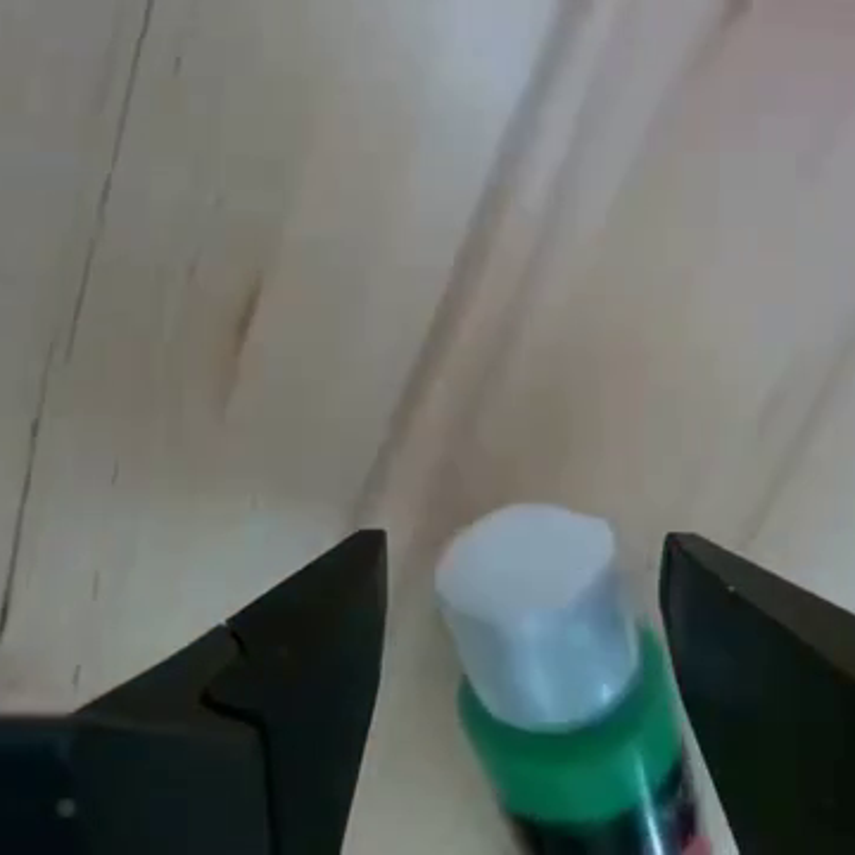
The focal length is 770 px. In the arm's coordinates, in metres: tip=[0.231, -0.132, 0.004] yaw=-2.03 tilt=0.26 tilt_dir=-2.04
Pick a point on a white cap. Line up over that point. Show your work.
White cap: at (540, 621)
Spot straight below the gripper: (528, 563)
Error right in the image ≈ -0.001 m
Error up in the image ≈ -0.004 m
Image right, in the arm's axes = (cos(yaw), sin(yaw)) = (cos(-2.03), sin(-2.03)) = (-0.443, -0.896)
Image up, in the arm's axes = (-sin(yaw), cos(yaw)) = (0.896, -0.443)
Move = error right · image right + error up · image up = -0.001 · (-0.443, -0.896) + (-0.004) · (0.896, -0.443) = (-0.003, 0.003) m
New position = tip + move = (0.231, -0.132) + (-0.003, 0.003) = (0.228, -0.129) m
Distance to move = √((-0.003)² + 0.003²) = 0.004 m
Already lined up (within 0.02 m)? 0.004 < 0.02, so yes
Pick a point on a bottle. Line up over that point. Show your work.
Bottle: at (566, 692)
Spot straight below the gripper: (528, 563)
Error right in the image ≈ 0.003 m
Error up in the image ≈ -0.015 m
Image right, in the arm's axes = (cos(yaw), sin(yaw)) = (cos(-2.03), sin(-2.03)) = (-0.443, -0.896)
Image up, in the arm's axes = (-sin(yaw), cos(yaw)) = (0.896, -0.443)
Move = error right · image right + error up · image up = 0.003 · (-0.443, -0.896) + (-0.015) · (0.896, -0.443) = (-0.015, 0.004) m
New position = tip + move = (0.231, -0.132) + (-0.015, 0.004) = (0.216, -0.128) m
Distance to move = √((-0.015)² + 0.004²) = 0.016 m
Already lined up (within 0.02 m)? 0.016 < 0.02, so yes
